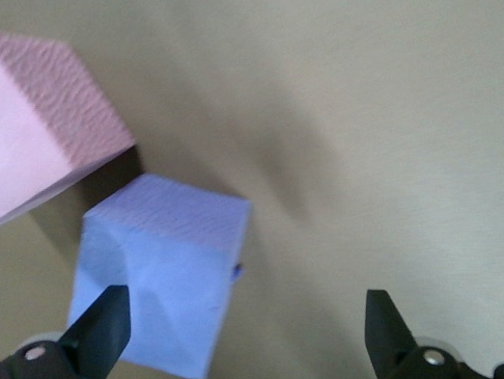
up or down in the picture so the gripper points at the pink block at column 17, row 127
=> Up.
The pink block at column 17, row 127 is on the left or the right of the end effector?
=> Left.
From the tips of the fingers, how far is it to the purple block at column 162, row 268?
=> 39 mm.
